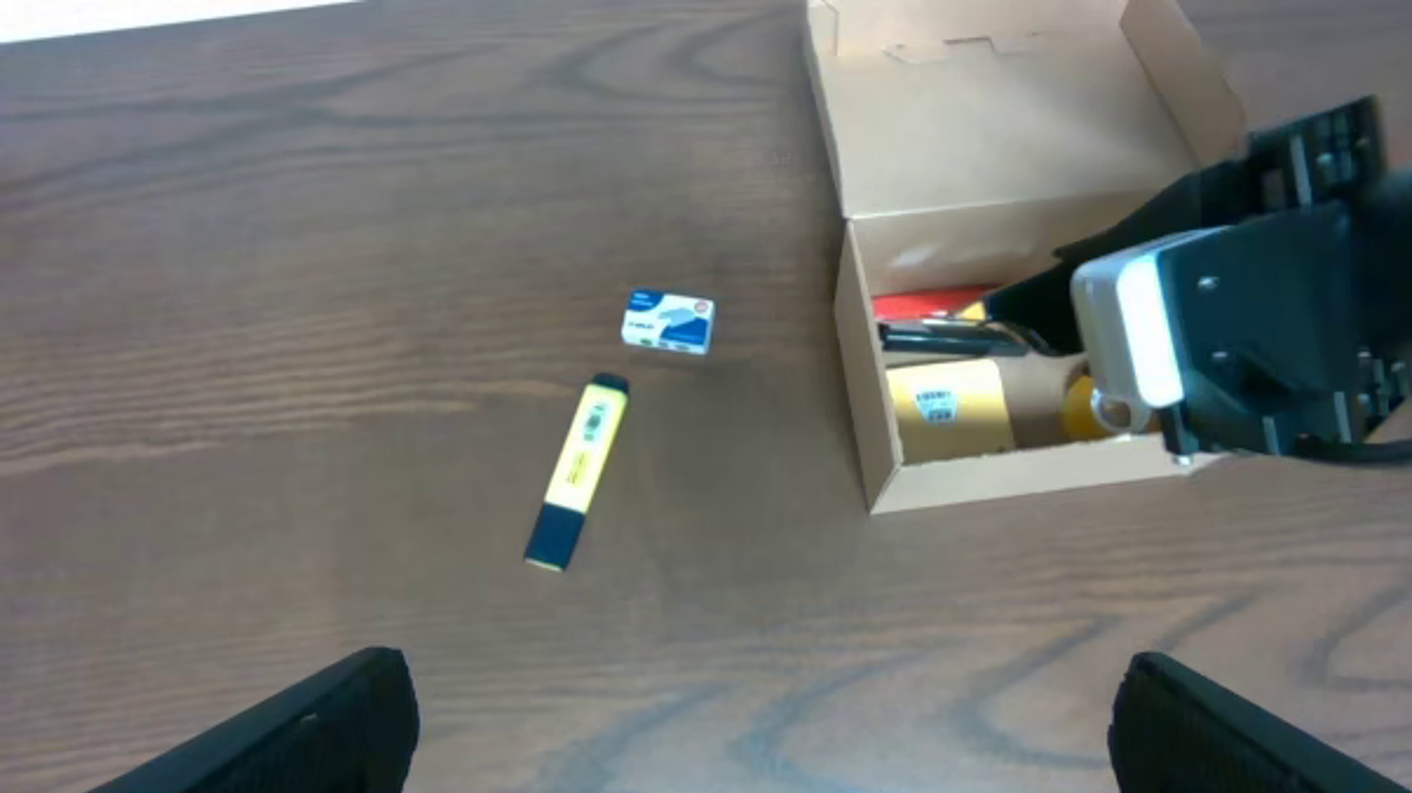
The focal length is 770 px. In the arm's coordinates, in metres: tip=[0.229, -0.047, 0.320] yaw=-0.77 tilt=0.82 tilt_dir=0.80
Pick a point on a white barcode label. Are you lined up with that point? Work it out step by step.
White barcode label: pixel (934, 400)
Going straight down, the gripper lands at: (750, 709)
Gap right in the image ~ 0.104 m
Gap up in the image ~ 0.170 m
Image right, in the arm's axes = (cos(yaw), sin(yaw)) = (cos(-0.77), sin(-0.77)) = (0.718, -0.696)
Image up, in the arm's axes = (-sin(yaw), cos(yaw)) = (0.696, 0.718)
Move = gap right * image right + gap up * image up = 0.104 * (0.718, -0.696) + 0.170 * (0.696, 0.718) = (0.193, 0.050) m
New position = tip + move = (0.229, -0.047) + (0.193, 0.050) = (0.422, 0.003) m
Length of the move = sqrt(0.193**2 + 0.050**2) = 0.199 m
Lined up (within 0.02 m)? 0.199 >= 0.02, so no
